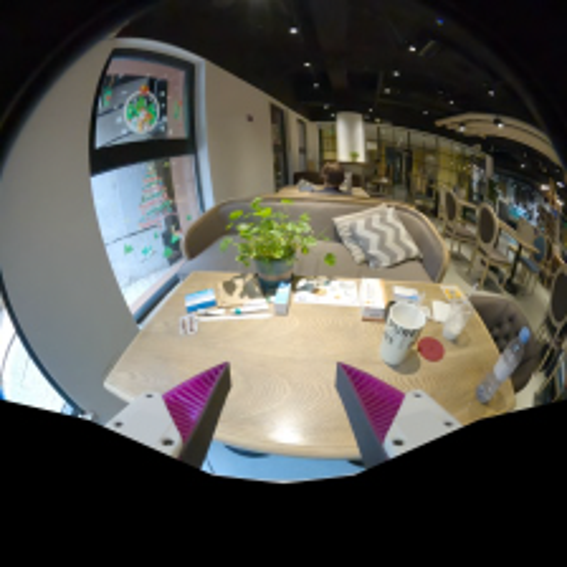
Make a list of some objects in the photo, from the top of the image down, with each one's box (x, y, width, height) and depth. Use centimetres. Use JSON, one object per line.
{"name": "white pendant lamp", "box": [337, 111, 30, 51], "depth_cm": 405.7}
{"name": "wooden chair", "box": [443, 190, 33, 63], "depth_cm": 224.3}
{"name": "grey sofa", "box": [180, 195, 268, 86], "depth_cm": 157.8}
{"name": "green potted plant", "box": [220, 197, 117, 94], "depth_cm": 67.0}
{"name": "grey zigzag pillow", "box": [334, 205, 53, 58], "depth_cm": 150.2}
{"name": "grey zigzag pillow", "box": [349, 208, 74, 60], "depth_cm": 131.2}
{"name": "small white box", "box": [359, 278, 28, 43], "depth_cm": 62.1}
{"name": "small white box", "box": [273, 284, 18, 32], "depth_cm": 67.0}
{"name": "clear plastic cup", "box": [443, 299, 30, 43], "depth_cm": 45.0}
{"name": "white paper cup", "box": [380, 304, 45, 60], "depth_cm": 46.9}
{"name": "red round coaster", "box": [418, 337, 28, 25], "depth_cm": 48.9}

